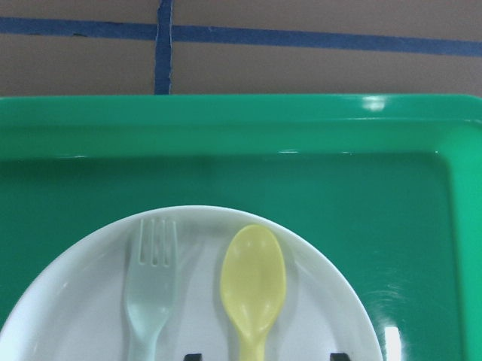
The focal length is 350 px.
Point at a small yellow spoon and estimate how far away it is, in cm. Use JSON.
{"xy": [254, 286], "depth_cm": 17.6}
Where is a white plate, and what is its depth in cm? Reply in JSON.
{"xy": [83, 301], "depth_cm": 17.2}
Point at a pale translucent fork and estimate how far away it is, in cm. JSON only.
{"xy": [152, 282], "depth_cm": 17.4}
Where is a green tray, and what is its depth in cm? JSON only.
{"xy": [227, 173], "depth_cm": 19.3}
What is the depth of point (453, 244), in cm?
20.0
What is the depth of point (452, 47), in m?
0.217
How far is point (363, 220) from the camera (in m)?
0.198
